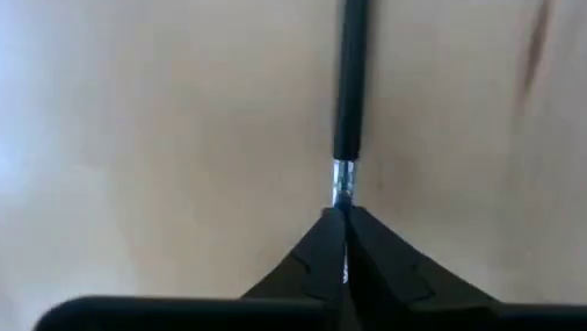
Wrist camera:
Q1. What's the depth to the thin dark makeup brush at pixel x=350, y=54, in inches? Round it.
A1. Somewhere near 4 inches.

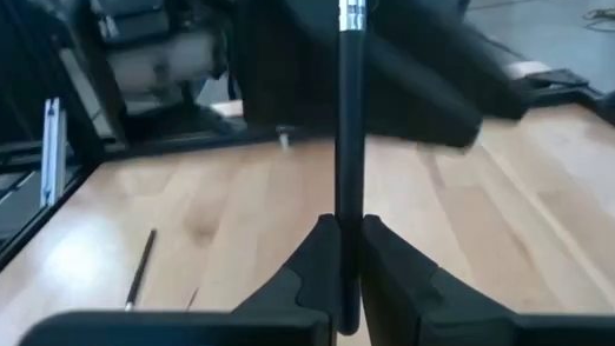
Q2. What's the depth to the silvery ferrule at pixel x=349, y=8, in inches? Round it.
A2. Somewhere near 4 inches.

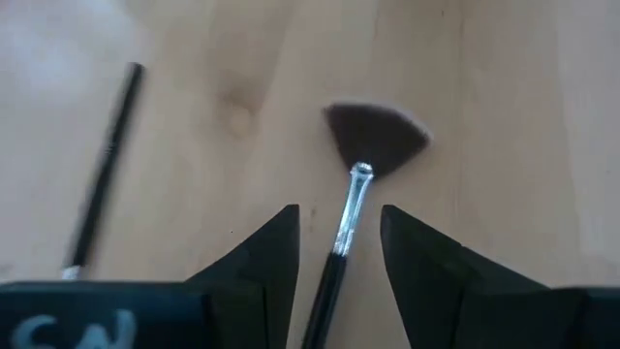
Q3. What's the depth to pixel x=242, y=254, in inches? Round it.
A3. Somewhere near 3 inches.

